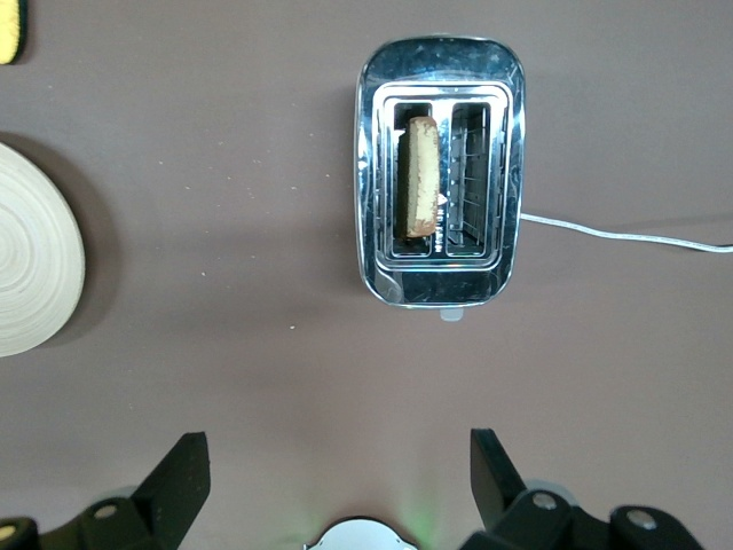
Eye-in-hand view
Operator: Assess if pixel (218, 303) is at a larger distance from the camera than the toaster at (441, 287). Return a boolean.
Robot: true
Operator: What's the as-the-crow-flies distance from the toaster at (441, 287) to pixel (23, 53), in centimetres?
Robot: My estimate is 58.5 centimetres.
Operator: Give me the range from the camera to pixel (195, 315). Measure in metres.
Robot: It's 0.630 metres away.
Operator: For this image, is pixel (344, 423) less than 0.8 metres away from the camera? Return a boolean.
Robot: true
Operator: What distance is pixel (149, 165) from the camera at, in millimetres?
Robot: Approximately 579 millimetres.
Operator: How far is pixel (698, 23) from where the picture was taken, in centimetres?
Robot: Estimated at 53.1 centimetres.
